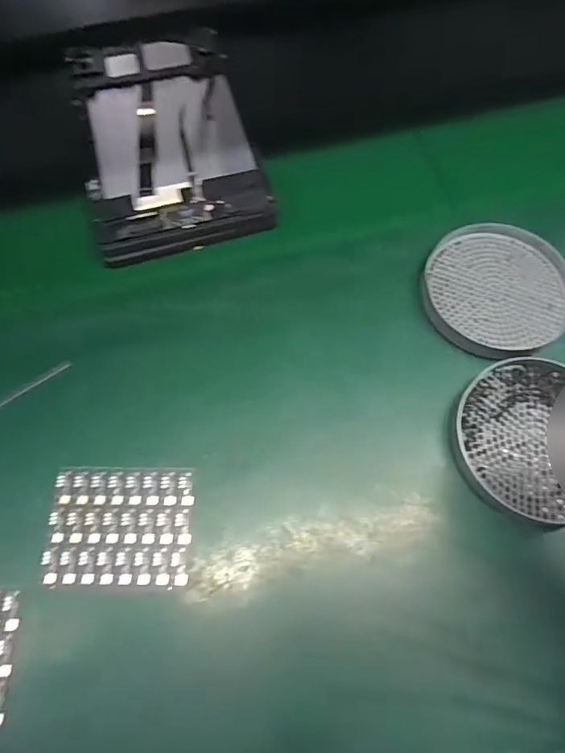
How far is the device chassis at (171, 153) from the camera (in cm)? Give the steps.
Endpoints: (146, 42), (190, 250)
Actual span: about 19.5 cm
Span in the image = sqrt((190 - 146)^2 + (250 - 42)^2) = 213 px
Focal length: about 490 px
Depth = focal length * actual span / span in the image = 490 * 19.5 / 213 = 44.9 cm
